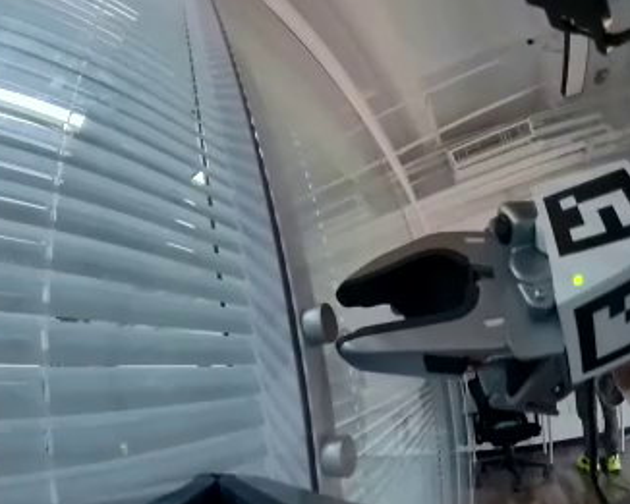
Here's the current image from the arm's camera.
Looking through the camera, the spot at pixel [153, 228] is about 14.5 cm away.
Measured from the camera, the spot at pixel [182, 350] is 12.8 cm away.
The photo places the spot at pixel [41, 290] at a depth of 8.9 cm.
Between the spot at pixel [128, 290] and the spot at pixel [470, 329], the one that comes first in depth is the spot at pixel [128, 290].
Of the spot at pixel [62, 277] and the spot at pixel [370, 277], the more remote from the camera is the spot at pixel [370, 277].
Taking depth into account, the spot at pixel [153, 228] and the spot at pixel [470, 329] are 17.2 cm apart.
